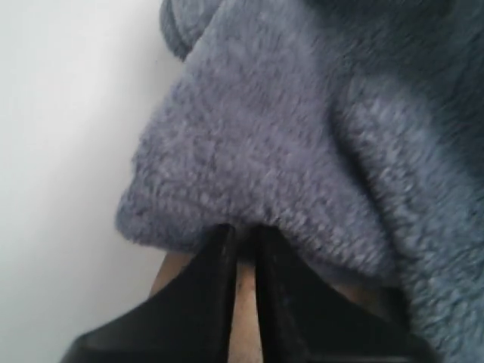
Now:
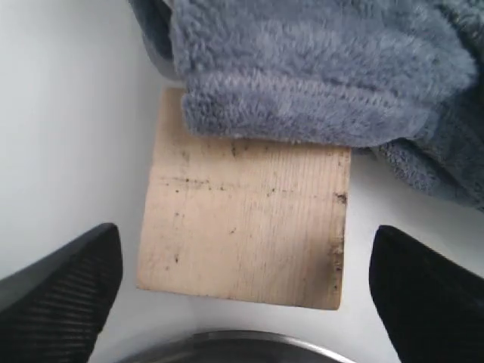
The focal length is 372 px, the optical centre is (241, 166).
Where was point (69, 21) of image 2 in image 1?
[140, 93]
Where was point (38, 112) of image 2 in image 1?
[89, 168]
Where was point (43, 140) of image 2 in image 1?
[85, 195]
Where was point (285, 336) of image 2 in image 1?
out of view
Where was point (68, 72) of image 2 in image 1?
[125, 138]
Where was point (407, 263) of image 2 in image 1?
on the gripper
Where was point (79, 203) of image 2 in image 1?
[97, 264]
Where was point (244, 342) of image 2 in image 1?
out of view
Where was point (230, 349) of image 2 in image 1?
out of view
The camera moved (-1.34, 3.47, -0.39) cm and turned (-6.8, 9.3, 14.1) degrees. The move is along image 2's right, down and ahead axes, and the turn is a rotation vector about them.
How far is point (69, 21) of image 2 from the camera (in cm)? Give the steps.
Match in image 1: (140, 93)
Lens distortion: small
Corrected for the turn = (140, 93) rotated by (6.8, -9.3, -14.1) degrees = (46, 77)
Shift in y = 77 - 21 = 56 px
Pixels from centre = 77 - 166 = -89 px
Depth = (focal length * move down - pixels from centre * move ahead) / shift = (372 * 3.47 - (-89) * (-0.39)) / 56 = (1290.84 - 34.71) / 56 = 1256.13 / 56 = 22.4 cm
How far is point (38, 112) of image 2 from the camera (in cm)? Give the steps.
Match in image 1: (89, 168)
Lens distortion: small
Corrected for the turn = (89, 168) rotated by (6.8, -9.3, -14.1) degrees = (13, 170)
Shift in y = 170 - 112 = 58 px
Pixels from centre = 170 - 166 = 4 px
Depth = (focal length * move down - pixels from centre * move ahead) / shift = (372 * 3.47 - 4 * (-0.39)) / 58 = (1290.84 - (-1.56)) / 58 = 1292.4 / 58 = 22.3 cm
